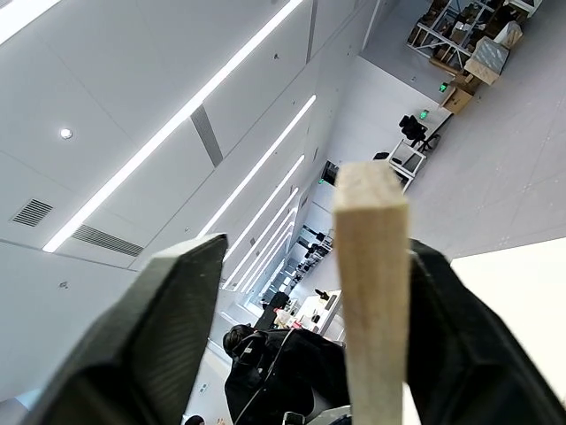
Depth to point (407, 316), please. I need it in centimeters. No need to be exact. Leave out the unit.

6

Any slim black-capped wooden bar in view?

no

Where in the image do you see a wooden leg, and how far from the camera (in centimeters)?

(371, 292), 6 cm

